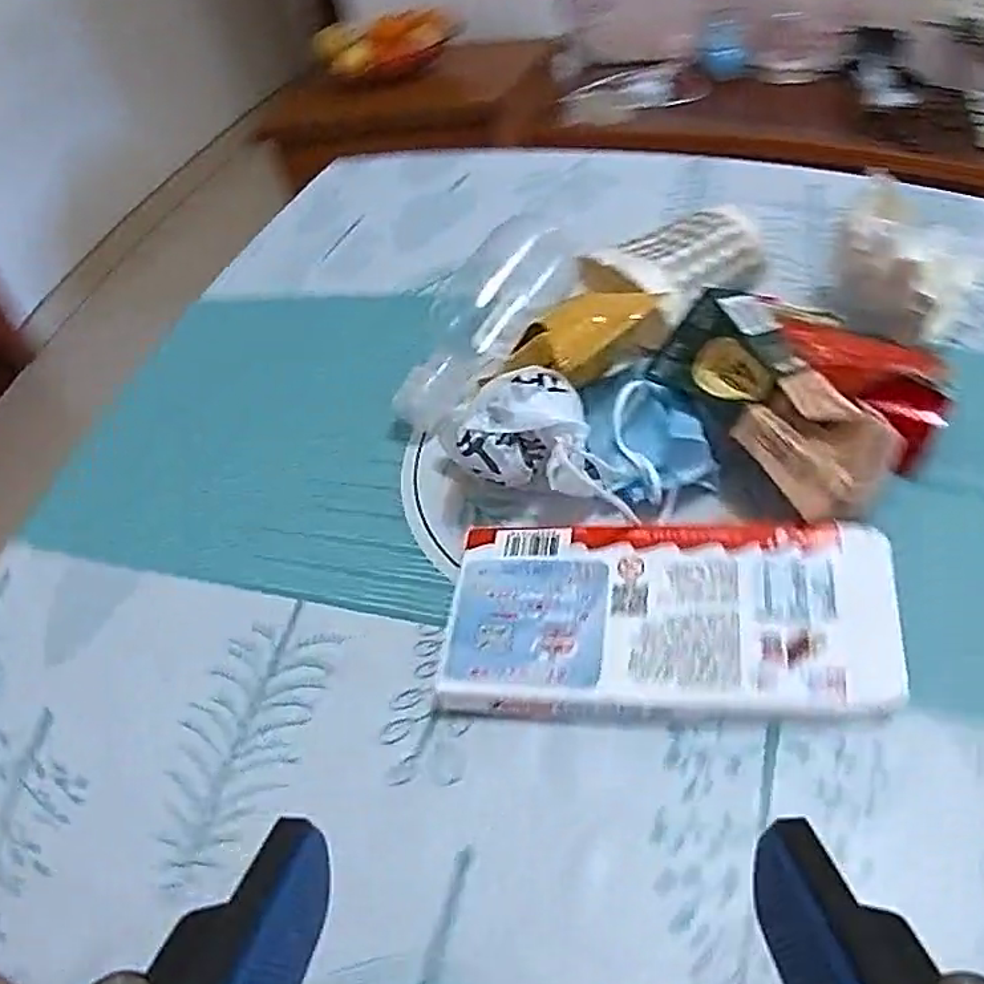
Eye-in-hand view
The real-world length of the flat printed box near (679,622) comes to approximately 0.18 m.
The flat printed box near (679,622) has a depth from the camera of 0.31 m.
